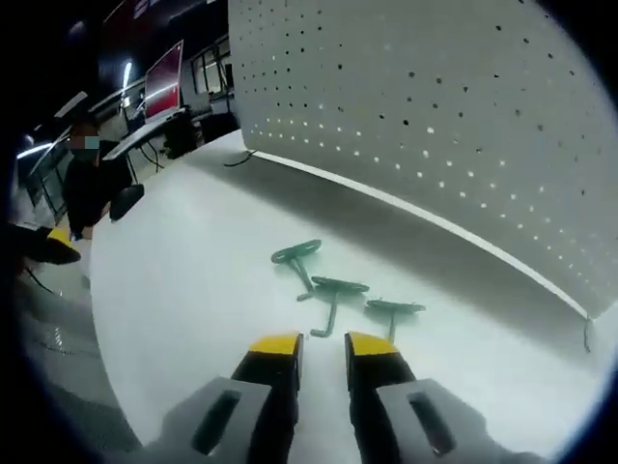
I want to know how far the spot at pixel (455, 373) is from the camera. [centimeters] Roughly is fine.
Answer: The camera is 10 cm from the spot at pixel (455, 373).
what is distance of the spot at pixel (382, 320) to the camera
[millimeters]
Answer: I'd say 140 mm.
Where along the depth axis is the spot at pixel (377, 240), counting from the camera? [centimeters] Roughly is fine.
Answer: The camera is 20 cm from the spot at pixel (377, 240).
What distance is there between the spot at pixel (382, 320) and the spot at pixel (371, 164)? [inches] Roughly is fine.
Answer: Around 7 in, point to point.
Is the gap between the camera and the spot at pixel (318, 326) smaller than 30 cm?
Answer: yes
